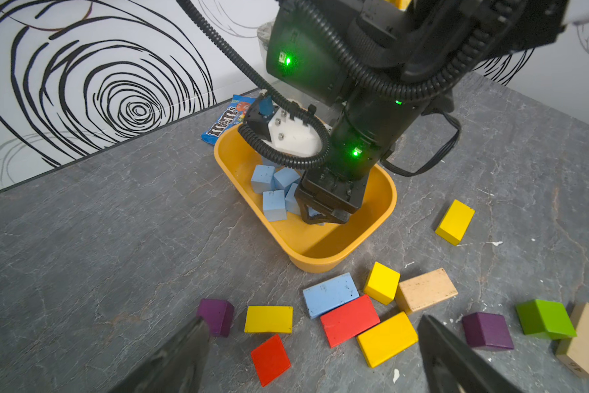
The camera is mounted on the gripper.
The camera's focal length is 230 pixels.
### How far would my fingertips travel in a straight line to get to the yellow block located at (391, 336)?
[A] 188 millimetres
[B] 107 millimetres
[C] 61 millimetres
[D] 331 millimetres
A

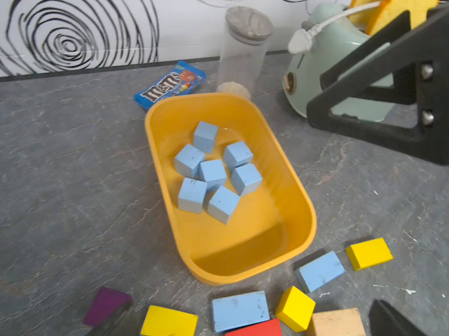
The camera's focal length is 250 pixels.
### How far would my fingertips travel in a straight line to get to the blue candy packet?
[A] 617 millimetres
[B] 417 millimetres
B

